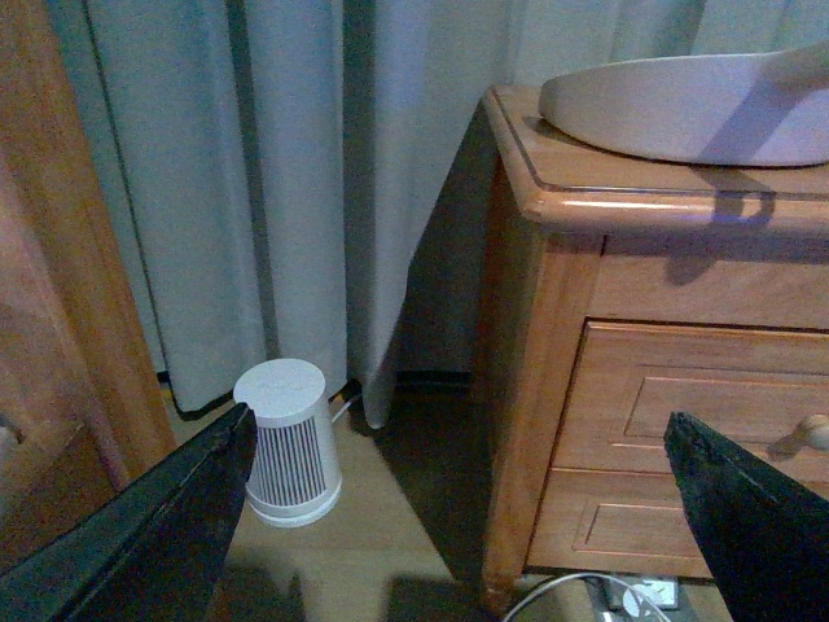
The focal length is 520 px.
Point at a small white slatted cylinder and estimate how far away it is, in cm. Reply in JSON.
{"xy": [288, 442], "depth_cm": 64.2}
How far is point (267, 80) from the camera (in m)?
0.566
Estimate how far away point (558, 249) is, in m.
0.321
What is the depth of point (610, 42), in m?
0.596
